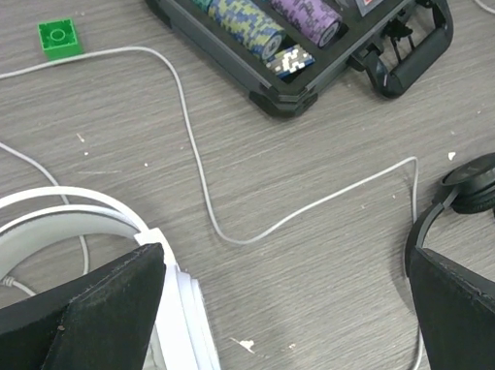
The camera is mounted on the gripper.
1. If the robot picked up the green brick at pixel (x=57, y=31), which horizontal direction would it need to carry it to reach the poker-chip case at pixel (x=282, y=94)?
right
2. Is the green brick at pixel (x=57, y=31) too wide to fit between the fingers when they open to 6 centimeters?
nope
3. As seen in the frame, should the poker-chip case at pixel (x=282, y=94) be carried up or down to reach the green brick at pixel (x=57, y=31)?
up
